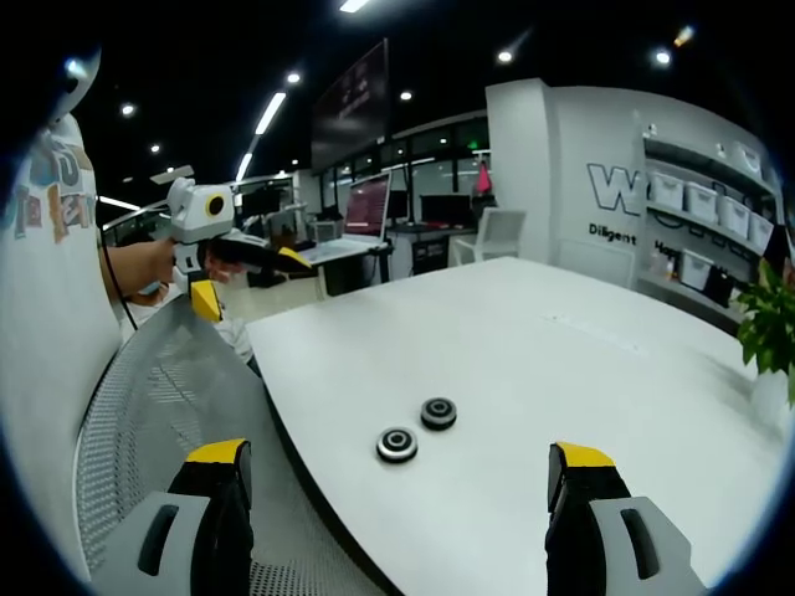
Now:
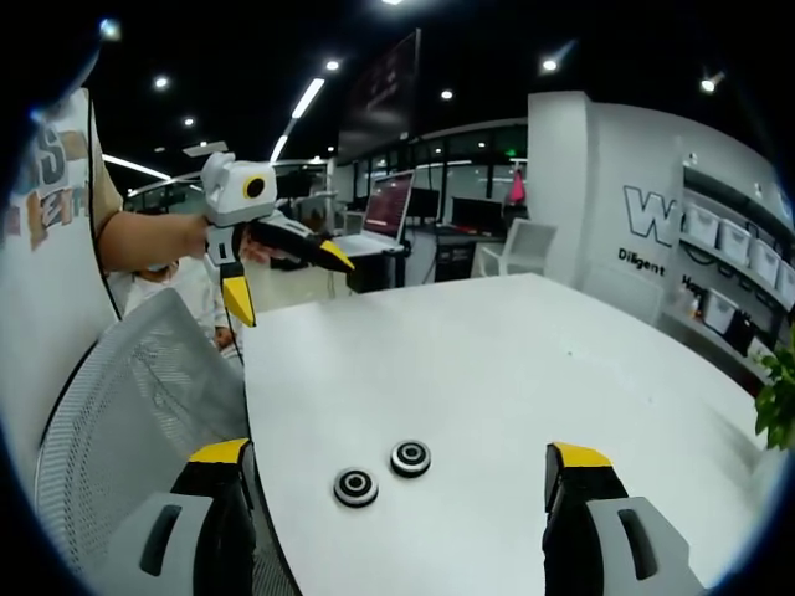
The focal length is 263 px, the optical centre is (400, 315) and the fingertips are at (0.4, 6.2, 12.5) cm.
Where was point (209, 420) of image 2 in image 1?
[231, 416]
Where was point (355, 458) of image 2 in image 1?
[388, 422]
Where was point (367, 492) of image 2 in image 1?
[408, 447]
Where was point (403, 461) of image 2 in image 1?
[433, 415]
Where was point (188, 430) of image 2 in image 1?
[212, 427]
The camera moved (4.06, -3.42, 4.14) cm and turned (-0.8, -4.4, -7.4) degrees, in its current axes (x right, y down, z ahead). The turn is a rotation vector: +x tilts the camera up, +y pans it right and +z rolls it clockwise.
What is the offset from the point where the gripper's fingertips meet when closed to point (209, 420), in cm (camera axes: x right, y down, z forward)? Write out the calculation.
Same point in image 1: (231, 416)
Lens distortion: too large to triangulate
Depth by eye: about 23.7 cm
Right of the camera: about -23.1 cm
Down from the camera: about 12.7 cm
Offset = (right, down, depth) - fingertips = (-23.1, 12.7, 23.7) - (0.4, 6.2, 12.5) = (-23.5, 6.5, 11.2) cm
If I closed now, would that point be between the fingertips? no
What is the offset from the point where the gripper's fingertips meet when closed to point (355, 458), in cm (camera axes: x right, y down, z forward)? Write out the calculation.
Same point in image 1: (388, 422)
Lens distortion: too large to triangulate
Depth by eye: about 25.6 cm
Right of the camera: about -4.9 cm
Down from the camera: about 15.8 cm
Offset = (right, down, depth) - fingertips = (-4.9, 15.8, 25.6) - (0.4, 6.2, 12.5) = (-5.3, 9.6, 13.1) cm
If I closed now, would that point be between the fingertips? no
